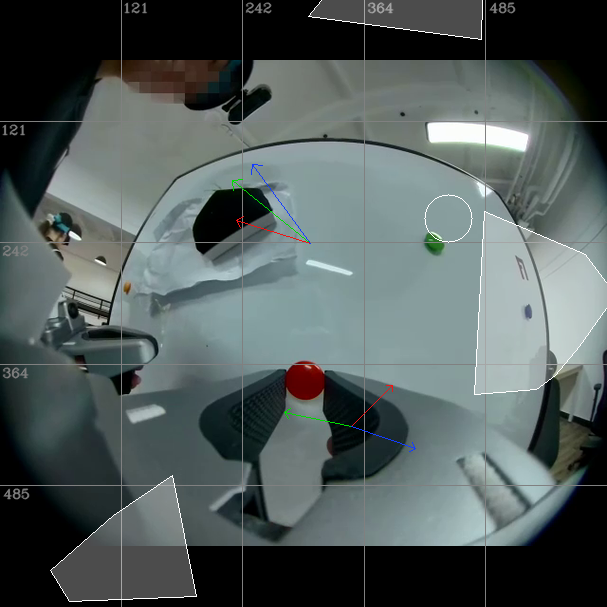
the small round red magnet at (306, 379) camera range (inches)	4.1
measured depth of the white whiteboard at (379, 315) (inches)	5.5
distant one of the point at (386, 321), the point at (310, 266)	point at (310, 266)
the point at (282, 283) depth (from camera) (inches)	6.3
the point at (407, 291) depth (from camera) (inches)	5.6
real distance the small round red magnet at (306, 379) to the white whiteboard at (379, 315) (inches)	3.8
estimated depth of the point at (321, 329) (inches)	5.6
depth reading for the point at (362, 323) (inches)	5.5
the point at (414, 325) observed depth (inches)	5.2
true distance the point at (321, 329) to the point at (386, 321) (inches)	2.7
